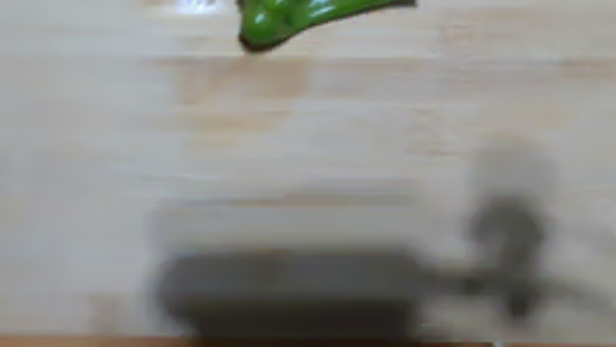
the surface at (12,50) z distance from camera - 398 mm
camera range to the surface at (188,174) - 410 mm
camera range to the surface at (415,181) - 419 mm
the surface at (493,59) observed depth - 417 mm
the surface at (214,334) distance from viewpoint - 420 mm
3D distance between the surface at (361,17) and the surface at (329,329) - 122 mm
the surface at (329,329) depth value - 423 mm
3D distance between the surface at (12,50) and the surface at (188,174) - 83 mm
